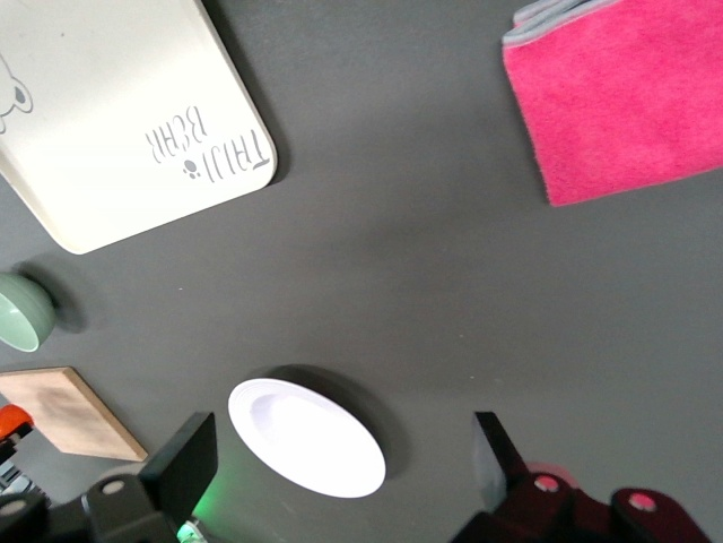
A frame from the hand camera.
| sensor-to-point (x=209, y=190) distance (centimeters) | 42.3 |
| sensor-to-point (x=267, y=100) distance (centimeters) | 35.1 |
| sensor-to-point (x=27, y=382) distance (centimeters) | 88.0 |
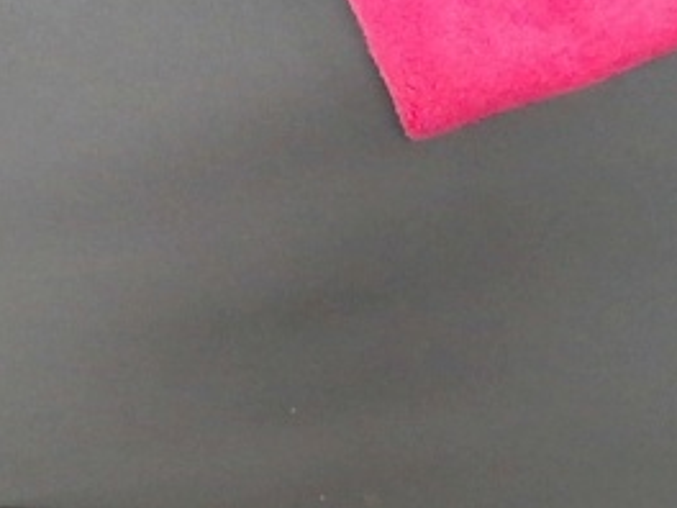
| sensor-to-point (x=444, y=370) distance (centimeters) | 45.2 |
| sensor-to-point (x=360, y=14) distance (centimeters) | 37.8 |
| sensor-to-point (x=491, y=355) distance (centimeters) | 44.3 |
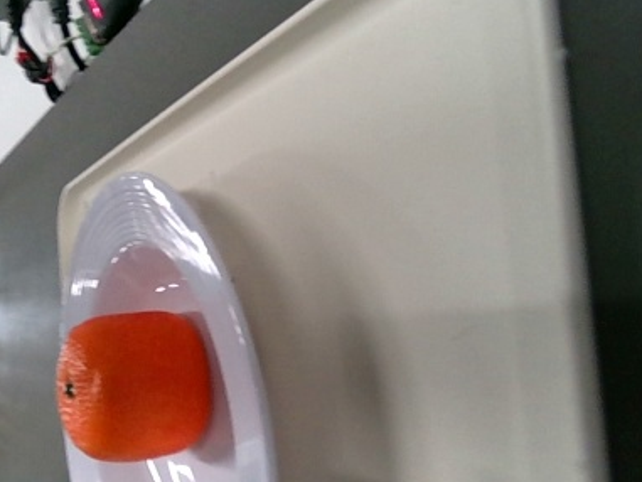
| sensor-to-point (x=587, y=7) distance (centimeters) | 15.7 |
| sensor-to-point (x=609, y=444) distance (centimeters) | 15.1 |
| sensor-to-point (x=551, y=294) distance (centimeters) | 16.0 |
